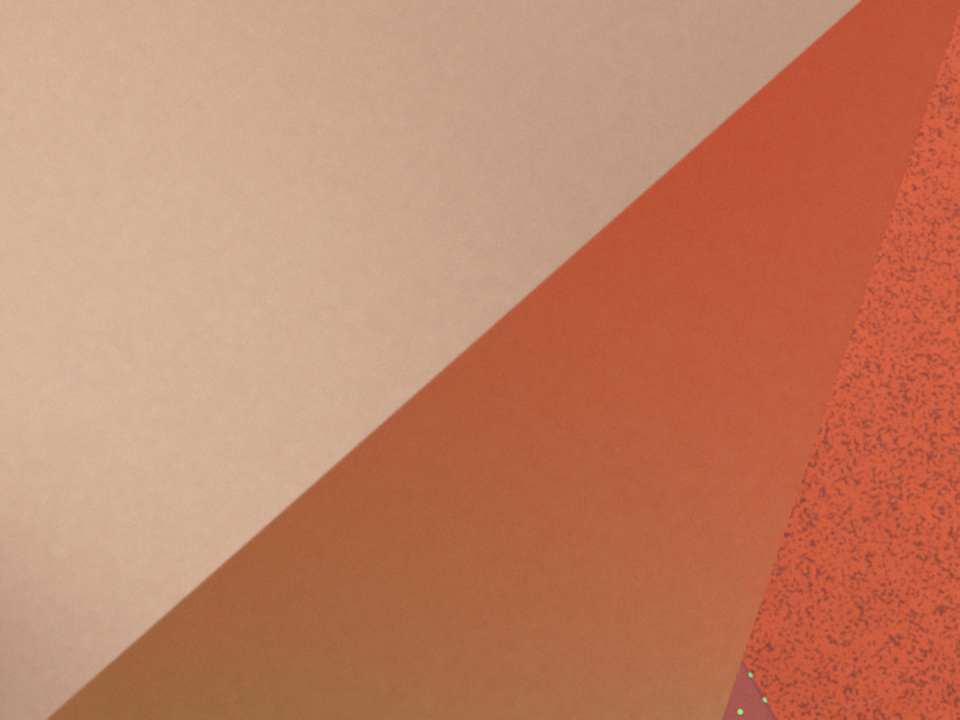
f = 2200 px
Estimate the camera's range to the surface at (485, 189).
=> 33.8cm.
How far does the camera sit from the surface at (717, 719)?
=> 83.9cm.
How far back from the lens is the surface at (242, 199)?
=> 33.8cm.
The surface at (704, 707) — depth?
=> 78.9cm.
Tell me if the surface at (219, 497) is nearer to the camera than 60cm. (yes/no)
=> Yes.
